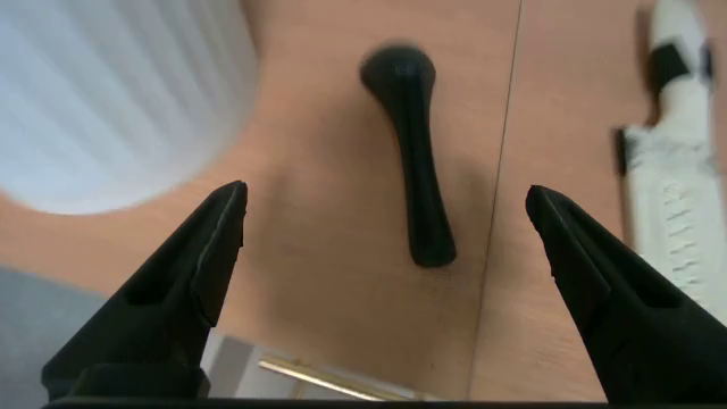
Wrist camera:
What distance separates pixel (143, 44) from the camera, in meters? 0.156 m.
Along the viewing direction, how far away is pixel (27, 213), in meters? 0.223 m.
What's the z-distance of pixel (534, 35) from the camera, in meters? 0.308 m.
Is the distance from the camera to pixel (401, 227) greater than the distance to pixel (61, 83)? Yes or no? Yes.
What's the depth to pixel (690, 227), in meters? 0.216 m.
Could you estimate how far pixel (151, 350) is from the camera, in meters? 0.067 m.
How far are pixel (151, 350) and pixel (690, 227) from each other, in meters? 0.275 m.
